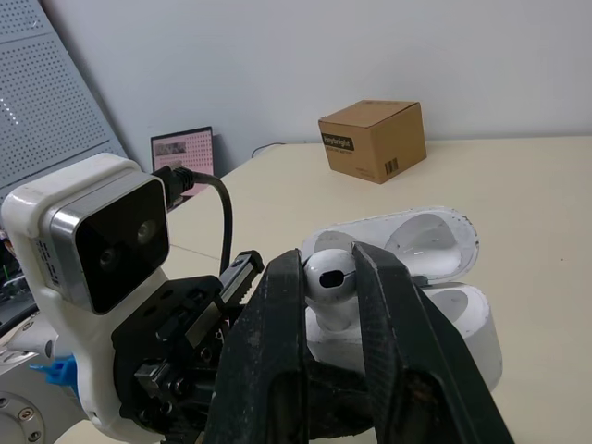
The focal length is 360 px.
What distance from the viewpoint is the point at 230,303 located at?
0.561 feet

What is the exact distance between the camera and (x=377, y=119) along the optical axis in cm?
52.8

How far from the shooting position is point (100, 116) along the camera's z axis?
129.6cm

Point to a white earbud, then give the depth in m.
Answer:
(332, 276), 0.094 m

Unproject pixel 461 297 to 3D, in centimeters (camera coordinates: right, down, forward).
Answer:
(4.4, 2.0, 9.7)

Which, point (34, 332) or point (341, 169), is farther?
point (341, 169)

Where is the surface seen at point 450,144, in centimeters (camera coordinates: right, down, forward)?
(25.1, -13.2, 59.5)

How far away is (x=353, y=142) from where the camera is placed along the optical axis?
22.08 inches

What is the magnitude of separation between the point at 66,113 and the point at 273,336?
1.463m

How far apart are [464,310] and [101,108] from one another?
150.7 centimetres

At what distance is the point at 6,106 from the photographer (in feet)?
3.679

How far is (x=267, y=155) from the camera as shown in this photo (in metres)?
0.816

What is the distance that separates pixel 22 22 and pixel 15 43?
70 millimetres

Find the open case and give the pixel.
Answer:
(462,327)

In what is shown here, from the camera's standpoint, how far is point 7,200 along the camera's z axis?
0.119 meters

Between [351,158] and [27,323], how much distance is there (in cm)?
48.7

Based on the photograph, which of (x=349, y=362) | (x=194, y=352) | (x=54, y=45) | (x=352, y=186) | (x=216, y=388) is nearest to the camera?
(x=216, y=388)

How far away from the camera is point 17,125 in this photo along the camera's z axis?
114.5cm

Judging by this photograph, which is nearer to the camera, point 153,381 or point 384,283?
point 384,283
